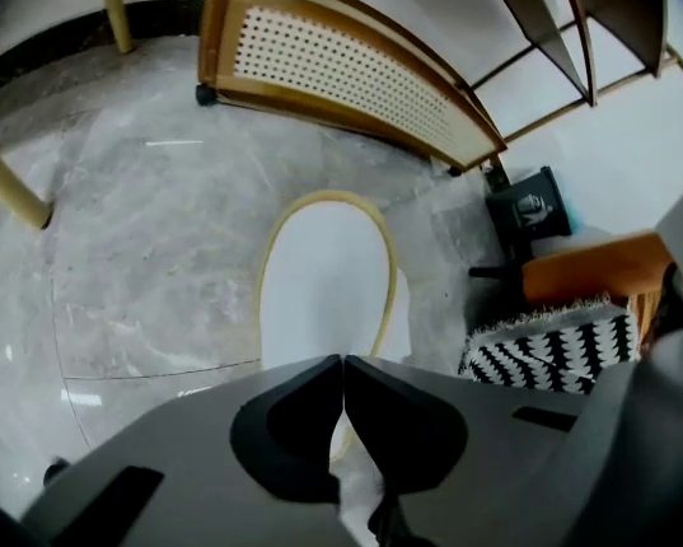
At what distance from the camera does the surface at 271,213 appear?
228 mm

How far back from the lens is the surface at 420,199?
364 mm

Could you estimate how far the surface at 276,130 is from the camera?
240 mm

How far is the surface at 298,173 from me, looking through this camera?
250 mm

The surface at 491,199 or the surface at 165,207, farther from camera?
the surface at 491,199

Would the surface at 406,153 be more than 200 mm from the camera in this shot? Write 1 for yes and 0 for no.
1

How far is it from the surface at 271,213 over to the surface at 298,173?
75 mm

